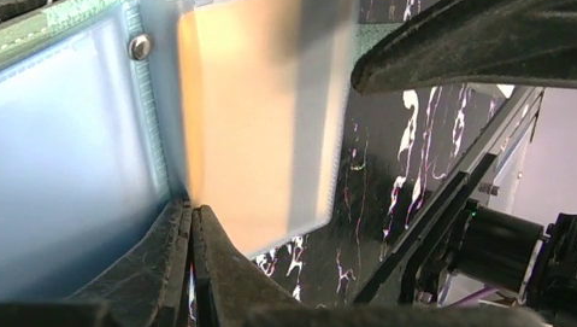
[INFO] the tan card @ column 264, row 110 distance to camera: 147 mm
[INFO] the small metal snap stud @ column 141, row 45 camera depth: 113 mm
[INFO] depth gap point column 218, row 188 vs point column 189, row 18: 32 mm
[INFO] range point column 218, row 188 to point column 48, row 144: 55 mm
[INFO] Euclidean distance the small metal snap stud @ column 141, row 45 to point column 213, row 116: 28 mm
[INFO] camera range to point column 204, row 176: 139 mm
